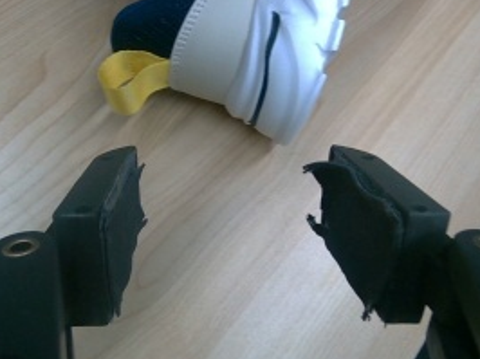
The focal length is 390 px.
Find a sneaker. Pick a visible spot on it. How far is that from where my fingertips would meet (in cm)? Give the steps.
Where the fingertips would meet: at (225, 170), depth: about 10.8 cm
Sneaker: at (230, 35), depth: about 17.5 cm
Ahead = object depth - fingertip depth = 17.5 - 10.8 = 6.7 cm
Right of the fingertips: about 0.5 cm
Down from the fingertips: about -6.4 cm
Total distance = sqrt(ahead^2 + right^2 + down^2) = sqrt(6.7^2 + 0.5^2 + (-6.4)^2) = 9.3 cm
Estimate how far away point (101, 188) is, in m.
0.088
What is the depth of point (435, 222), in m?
0.076
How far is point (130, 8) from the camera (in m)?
0.185
